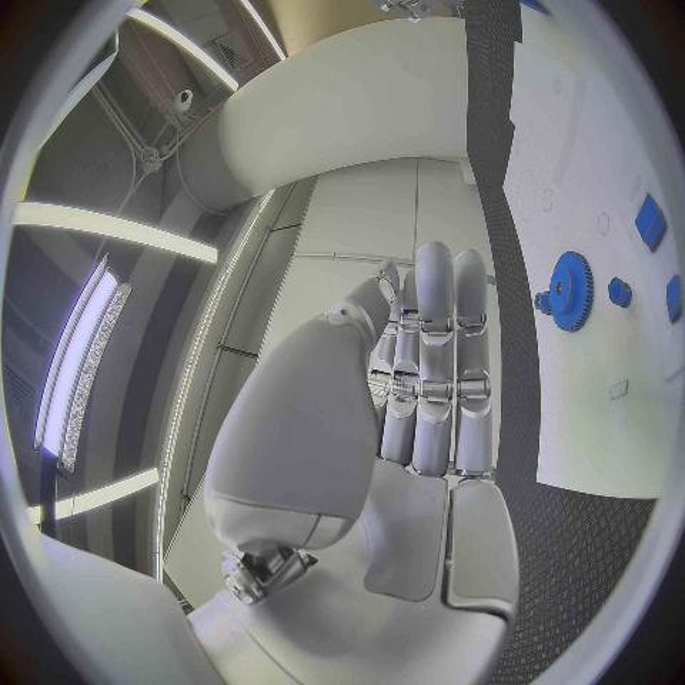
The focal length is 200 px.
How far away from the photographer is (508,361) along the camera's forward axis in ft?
0.862

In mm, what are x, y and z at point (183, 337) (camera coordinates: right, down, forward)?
(-1253, -48, 1199)

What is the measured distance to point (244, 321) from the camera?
1584mm

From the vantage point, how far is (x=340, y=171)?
1397mm

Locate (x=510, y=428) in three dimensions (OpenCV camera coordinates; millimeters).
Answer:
(264, 107, 234)

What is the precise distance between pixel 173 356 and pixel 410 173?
214.3cm

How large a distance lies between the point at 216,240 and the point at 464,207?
198.2 cm

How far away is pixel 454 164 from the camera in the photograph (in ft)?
3.582

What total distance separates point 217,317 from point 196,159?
107.2 centimetres

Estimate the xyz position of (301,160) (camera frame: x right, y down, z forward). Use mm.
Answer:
(-283, -961, 1031)

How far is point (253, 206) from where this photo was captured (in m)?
1.399

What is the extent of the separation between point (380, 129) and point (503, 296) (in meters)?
1.019

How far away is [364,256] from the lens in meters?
1.127

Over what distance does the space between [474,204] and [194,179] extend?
83.63 inches

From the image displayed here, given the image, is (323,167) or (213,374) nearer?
(323,167)

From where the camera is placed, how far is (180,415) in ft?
3.929

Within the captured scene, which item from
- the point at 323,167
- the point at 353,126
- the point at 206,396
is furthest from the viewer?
the point at 206,396

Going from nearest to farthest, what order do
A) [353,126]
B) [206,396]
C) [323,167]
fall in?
[353,126]
[323,167]
[206,396]

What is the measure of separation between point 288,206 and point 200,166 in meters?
0.942

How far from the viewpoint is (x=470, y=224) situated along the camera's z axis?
0.971 m

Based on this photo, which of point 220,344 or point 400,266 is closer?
point 400,266

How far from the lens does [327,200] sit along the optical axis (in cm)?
135.2

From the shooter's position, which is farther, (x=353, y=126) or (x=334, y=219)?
(x=334, y=219)
